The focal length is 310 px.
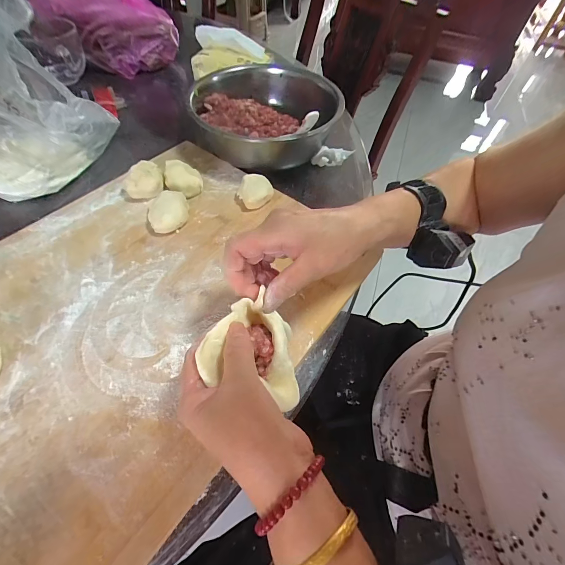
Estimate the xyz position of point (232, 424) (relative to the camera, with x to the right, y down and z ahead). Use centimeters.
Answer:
(-2.9, 8.1, 17.7)

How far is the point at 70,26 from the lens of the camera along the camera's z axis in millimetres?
556

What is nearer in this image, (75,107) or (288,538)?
(288,538)

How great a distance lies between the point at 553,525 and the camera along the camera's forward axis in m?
0.17

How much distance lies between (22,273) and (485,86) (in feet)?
9.15

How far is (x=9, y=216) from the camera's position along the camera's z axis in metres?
0.41

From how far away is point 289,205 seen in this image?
16.42 inches

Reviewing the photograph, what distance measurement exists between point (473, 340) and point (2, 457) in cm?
37.6

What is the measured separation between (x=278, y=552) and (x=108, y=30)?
2.739ft

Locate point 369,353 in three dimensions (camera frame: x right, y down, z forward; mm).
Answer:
(133, 108, 474)

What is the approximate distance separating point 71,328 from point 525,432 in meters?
0.37

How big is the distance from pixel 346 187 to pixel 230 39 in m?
0.37

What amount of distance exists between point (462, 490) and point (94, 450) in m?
0.29

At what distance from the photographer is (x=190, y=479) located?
0.779 feet

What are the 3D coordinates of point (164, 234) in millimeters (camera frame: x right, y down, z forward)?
(-141, -58, 371)

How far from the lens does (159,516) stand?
0.22m

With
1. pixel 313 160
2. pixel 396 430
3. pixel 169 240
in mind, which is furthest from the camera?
pixel 313 160

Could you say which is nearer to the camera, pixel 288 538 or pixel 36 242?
pixel 288 538

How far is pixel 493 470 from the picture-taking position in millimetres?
208

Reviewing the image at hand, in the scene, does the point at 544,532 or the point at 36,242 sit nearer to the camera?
the point at 544,532

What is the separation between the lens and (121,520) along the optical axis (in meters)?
0.22

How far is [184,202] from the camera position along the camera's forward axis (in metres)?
0.38

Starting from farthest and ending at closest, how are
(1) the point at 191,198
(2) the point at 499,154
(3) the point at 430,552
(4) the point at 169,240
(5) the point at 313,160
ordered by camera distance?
1. (5) the point at 313,160
2. (1) the point at 191,198
3. (4) the point at 169,240
4. (2) the point at 499,154
5. (3) the point at 430,552
